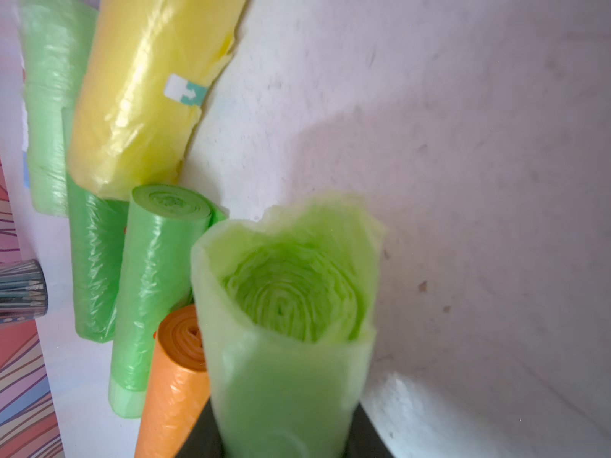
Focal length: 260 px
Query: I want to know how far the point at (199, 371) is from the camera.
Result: around 118 mm
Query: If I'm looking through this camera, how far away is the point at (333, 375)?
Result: around 63 mm
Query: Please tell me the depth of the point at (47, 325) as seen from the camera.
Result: around 356 mm
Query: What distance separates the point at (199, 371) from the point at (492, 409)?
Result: around 116 mm
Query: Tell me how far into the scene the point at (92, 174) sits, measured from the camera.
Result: around 121 mm
